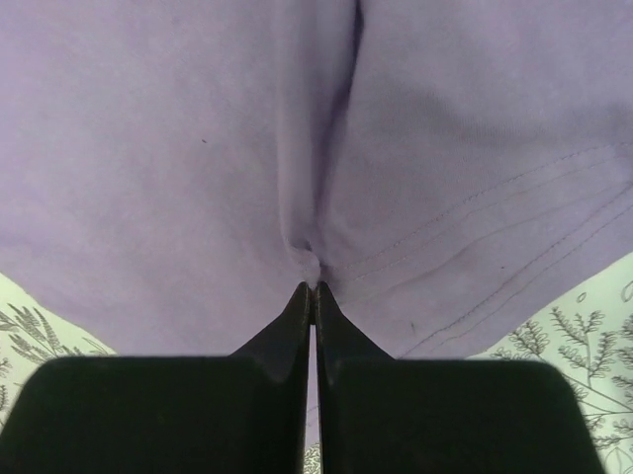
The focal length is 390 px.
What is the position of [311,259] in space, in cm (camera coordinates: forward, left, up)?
(16.4, 0.2, -0.8)

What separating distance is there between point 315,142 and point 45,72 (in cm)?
10.4

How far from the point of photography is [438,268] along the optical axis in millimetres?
161

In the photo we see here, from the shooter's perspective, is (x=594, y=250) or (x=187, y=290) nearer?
(x=594, y=250)

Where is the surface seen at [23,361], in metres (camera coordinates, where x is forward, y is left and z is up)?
(0.214, 0.163, -0.067)

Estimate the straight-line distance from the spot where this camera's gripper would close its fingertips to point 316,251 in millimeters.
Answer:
20

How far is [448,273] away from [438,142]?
0.180 ft

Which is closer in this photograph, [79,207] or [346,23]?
[346,23]

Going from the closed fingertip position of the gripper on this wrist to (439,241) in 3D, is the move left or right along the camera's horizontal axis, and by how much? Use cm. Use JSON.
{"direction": "right", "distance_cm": 5.1}

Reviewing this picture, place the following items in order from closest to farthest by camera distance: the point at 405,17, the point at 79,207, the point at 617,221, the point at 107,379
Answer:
1. the point at 107,379
2. the point at 405,17
3. the point at 617,221
4. the point at 79,207

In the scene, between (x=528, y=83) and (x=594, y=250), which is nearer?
(x=528, y=83)

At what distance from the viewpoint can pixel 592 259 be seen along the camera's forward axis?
0.151m

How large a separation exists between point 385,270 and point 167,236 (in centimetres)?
9.5

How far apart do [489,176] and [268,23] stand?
9.4cm

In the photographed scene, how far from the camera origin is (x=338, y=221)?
157mm

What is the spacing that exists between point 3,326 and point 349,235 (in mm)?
191

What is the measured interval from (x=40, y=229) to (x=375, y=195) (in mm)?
150

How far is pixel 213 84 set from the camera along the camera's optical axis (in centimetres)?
13.8

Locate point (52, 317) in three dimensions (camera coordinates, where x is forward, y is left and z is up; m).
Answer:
(0.197, 0.135, -0.039)

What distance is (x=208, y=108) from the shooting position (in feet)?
0.466

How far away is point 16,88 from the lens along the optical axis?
0.146 metres

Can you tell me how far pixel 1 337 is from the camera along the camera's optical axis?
0.679 feet

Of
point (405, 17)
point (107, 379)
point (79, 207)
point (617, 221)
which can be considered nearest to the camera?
point (107, 379)

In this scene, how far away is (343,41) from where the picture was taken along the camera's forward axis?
126 mm

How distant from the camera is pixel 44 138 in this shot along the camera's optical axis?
154 millimetres

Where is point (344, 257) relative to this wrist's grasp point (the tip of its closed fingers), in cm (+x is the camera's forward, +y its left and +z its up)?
(1.3, -1.3, 1.3)

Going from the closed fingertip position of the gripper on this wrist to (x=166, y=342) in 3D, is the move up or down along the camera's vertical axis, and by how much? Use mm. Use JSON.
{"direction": "down", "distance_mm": 33}
